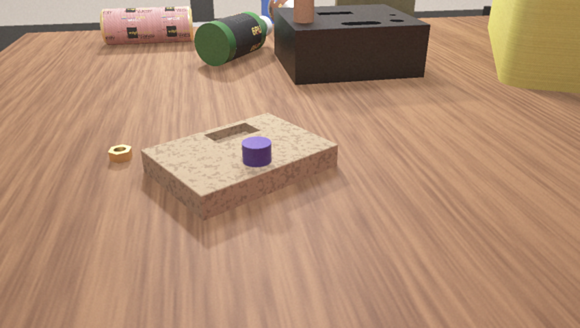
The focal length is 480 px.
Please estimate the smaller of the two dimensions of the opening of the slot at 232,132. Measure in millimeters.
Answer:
Around 23 mm
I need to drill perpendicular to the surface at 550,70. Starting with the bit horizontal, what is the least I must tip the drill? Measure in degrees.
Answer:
Around 0 degrees
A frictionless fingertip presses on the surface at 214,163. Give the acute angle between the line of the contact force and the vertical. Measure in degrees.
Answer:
Around 0 degrees
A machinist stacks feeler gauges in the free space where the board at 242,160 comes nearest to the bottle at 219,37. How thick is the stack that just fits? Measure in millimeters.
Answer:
Around 214 mm
